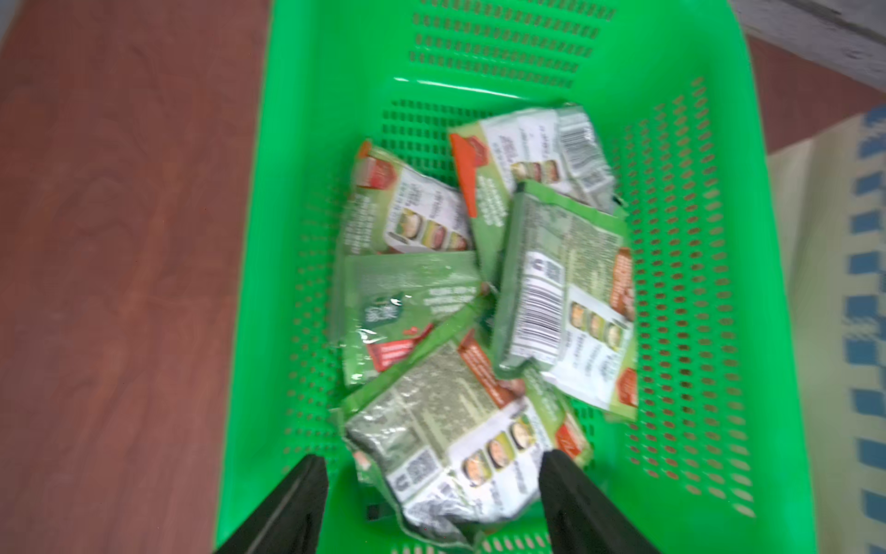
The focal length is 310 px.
If we only count the gripper's forward direction, how far is the green basket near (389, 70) from the fingertips? (Unit: centimetres)
About 20.9 cm.
How far above or below the gripper's pointing line does the green basket sit in the in-hand camera? (Unit: centimetres)
Shift 11.6 cm up to line up.
What direction, left or right, puts the gripper in line with the green basket?
left
